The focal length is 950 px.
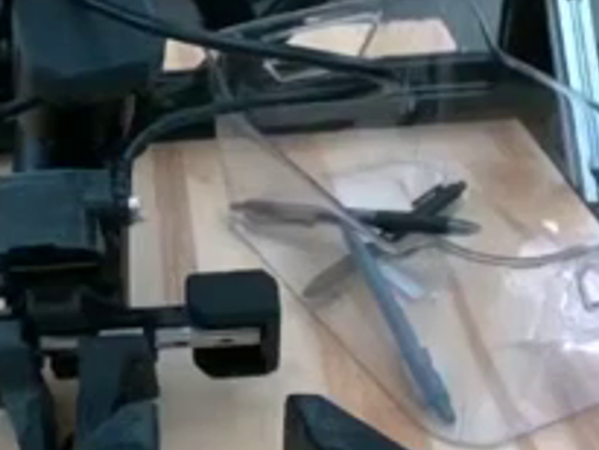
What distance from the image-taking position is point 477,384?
1.445 ft

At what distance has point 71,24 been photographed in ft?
1.247

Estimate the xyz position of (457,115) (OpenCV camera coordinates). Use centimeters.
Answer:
(10.6, -7.6, 70.1)

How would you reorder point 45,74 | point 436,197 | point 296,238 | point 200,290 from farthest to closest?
point 436,197
point 296,238
point 200,290
point 45,74

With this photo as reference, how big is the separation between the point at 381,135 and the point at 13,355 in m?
0.367

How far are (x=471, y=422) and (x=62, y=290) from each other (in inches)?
7.53

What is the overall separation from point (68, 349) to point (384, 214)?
232 millimetres

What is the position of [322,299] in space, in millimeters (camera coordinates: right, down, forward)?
(10, 40, 508)

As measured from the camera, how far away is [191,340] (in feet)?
1.346

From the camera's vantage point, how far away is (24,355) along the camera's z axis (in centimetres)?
38.1

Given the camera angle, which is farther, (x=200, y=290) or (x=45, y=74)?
(x=200, y=290)

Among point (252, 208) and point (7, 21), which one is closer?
point (7, 21)

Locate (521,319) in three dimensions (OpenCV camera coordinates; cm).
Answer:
(8.7, 3.9, 40.2)

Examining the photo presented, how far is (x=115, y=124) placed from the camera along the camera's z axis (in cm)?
40.6

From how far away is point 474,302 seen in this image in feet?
1.285

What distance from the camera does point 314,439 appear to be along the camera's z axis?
0.092m

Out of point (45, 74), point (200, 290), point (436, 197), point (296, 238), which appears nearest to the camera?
point (45, 74)

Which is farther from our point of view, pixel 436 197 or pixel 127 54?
pixel 436 197

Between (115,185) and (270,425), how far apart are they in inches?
5.31

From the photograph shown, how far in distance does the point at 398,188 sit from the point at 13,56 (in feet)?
0.926

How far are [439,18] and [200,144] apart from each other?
176 mm

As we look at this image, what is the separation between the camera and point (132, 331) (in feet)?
1.302

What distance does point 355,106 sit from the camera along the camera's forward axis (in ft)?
2.267
